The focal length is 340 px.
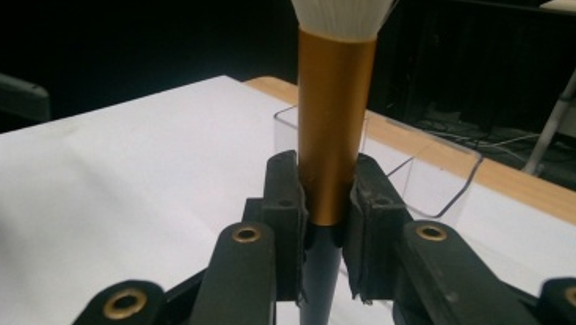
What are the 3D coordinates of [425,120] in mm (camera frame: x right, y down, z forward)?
(809, -247, 2011)

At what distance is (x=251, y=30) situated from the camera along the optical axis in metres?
1.40

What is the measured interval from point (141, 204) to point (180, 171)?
0.06 meters

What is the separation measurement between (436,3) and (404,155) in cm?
95.4

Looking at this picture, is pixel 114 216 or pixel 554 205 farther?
pixel 554 205

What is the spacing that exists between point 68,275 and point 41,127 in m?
0.26

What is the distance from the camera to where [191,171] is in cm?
36.0

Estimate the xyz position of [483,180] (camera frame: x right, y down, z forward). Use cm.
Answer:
(22.7, 2.1, 39.5)

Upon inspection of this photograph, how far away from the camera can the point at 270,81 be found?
2.122ft

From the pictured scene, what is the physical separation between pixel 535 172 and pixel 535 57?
586mm

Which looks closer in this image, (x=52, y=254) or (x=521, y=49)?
(x=52, y=254)

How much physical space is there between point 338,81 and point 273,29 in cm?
151.1

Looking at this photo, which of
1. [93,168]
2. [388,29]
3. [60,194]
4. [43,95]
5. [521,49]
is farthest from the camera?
[521,49]

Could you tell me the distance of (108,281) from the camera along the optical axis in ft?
0.80

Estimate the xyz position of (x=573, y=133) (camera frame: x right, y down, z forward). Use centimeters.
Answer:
(115.7, -11.9, 137.1)

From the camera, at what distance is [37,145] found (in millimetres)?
387

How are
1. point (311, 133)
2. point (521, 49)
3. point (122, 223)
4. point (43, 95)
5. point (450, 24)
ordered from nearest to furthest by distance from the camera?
point (311, 133)
point (43, 95)
point (122, 223)
point (521, 49)
point (450, 24)

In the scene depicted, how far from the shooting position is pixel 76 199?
315 millimetres

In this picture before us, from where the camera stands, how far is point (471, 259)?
0.06 metres

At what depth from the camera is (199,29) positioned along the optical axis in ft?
3.97

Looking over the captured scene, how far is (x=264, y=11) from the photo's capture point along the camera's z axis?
1.41m

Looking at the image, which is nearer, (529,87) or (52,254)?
(52,254)

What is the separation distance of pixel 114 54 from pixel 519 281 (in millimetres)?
1119
